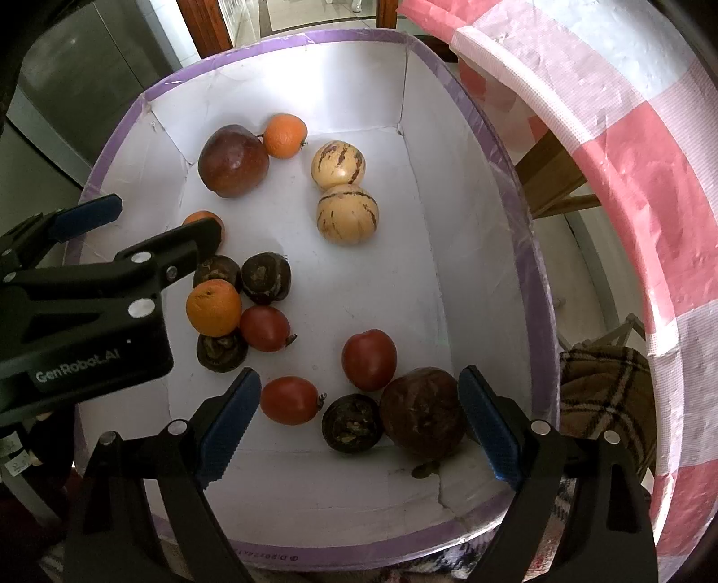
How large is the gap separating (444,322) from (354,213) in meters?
0.103

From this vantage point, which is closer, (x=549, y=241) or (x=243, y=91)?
(x=243, y=91)

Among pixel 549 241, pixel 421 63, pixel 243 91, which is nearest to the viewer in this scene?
pixel 421 63

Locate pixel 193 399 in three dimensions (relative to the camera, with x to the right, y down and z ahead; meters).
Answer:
(-0.139, 0.085, 0.187)

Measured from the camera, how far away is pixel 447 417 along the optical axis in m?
0.128

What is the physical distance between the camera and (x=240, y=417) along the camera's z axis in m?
0.086

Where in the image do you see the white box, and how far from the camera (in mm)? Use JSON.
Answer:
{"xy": [470, 251], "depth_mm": 149}

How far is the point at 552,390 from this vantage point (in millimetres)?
78

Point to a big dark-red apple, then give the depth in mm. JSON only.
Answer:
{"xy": [233, 162], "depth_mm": 180}

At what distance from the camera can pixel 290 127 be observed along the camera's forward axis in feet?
0.675

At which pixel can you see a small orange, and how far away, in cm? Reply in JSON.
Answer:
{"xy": [285, 136], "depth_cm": 20.6}

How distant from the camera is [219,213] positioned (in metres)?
0.224

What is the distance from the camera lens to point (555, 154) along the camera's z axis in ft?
0.390

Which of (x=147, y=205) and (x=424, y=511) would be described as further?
(x=147, y=205)

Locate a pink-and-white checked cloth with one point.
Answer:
(628, 157)

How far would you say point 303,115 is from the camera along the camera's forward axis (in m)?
0.222

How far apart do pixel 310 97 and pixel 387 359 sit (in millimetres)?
235

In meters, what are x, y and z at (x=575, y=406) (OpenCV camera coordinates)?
(0.157, 0.079, 0.144)

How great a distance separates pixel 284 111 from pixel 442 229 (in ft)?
0.614

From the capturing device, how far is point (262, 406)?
167 millimetres

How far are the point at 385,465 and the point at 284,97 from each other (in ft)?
1.007
